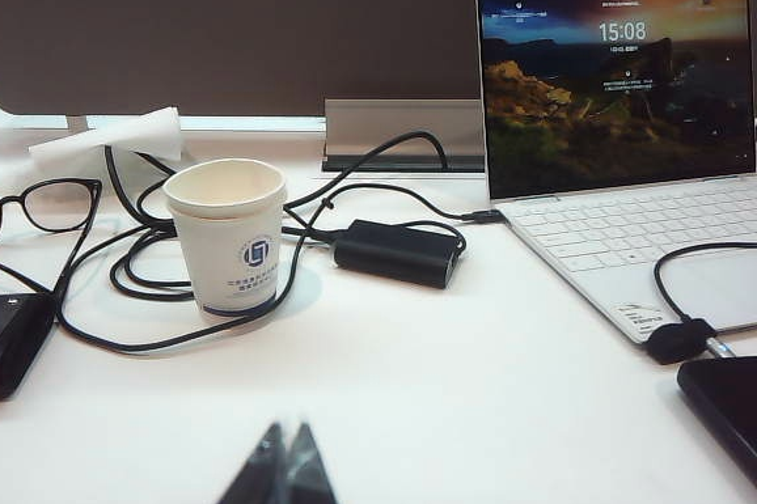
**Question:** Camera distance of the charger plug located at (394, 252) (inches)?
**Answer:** About 17.5 inches from the camera.

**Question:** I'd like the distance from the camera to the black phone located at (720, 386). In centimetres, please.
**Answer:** I'd say 32.2 centimetres.

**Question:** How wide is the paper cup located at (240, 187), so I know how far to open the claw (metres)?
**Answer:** Probably around 0.064 metres.

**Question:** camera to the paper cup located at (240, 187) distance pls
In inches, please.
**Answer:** It's roughly 15.8 inches from the lens.

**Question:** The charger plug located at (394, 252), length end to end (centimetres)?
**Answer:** It measures roughly 9.2 centimetres.

